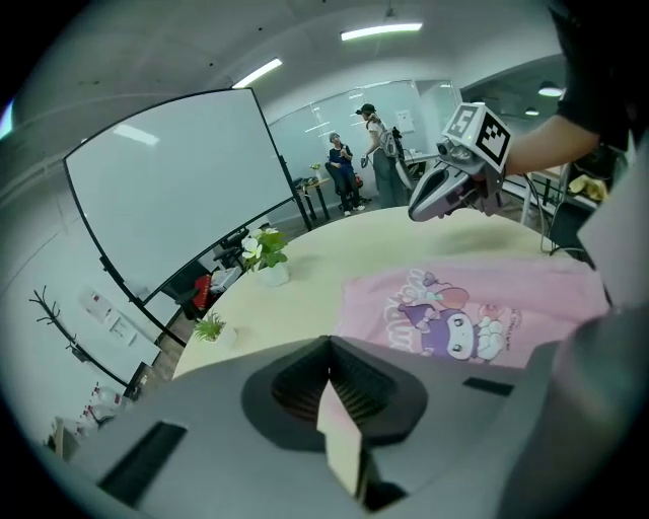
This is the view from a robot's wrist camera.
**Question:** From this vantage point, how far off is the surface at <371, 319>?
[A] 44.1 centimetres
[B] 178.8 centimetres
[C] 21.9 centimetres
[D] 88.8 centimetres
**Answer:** [C]

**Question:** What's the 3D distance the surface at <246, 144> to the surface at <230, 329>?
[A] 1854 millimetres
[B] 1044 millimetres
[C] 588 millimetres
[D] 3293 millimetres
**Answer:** [B]

